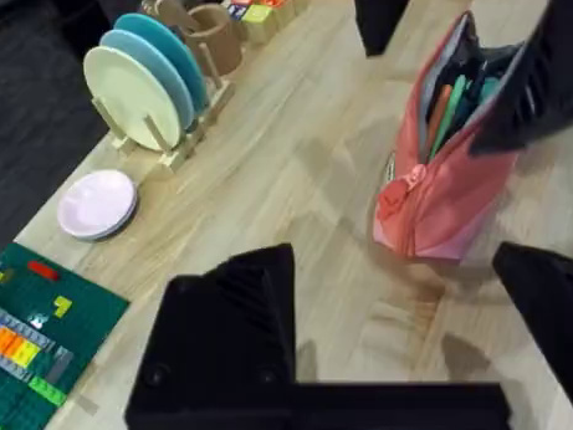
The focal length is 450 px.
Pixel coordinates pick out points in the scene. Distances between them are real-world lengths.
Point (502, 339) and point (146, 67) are 369 mm apart.
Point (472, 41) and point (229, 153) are 261 mm apart.
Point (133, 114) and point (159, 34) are 85 mm apart.
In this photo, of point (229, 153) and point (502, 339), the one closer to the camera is point (502, 339).
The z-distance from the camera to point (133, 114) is 461 mm.
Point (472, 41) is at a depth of 429 mm.
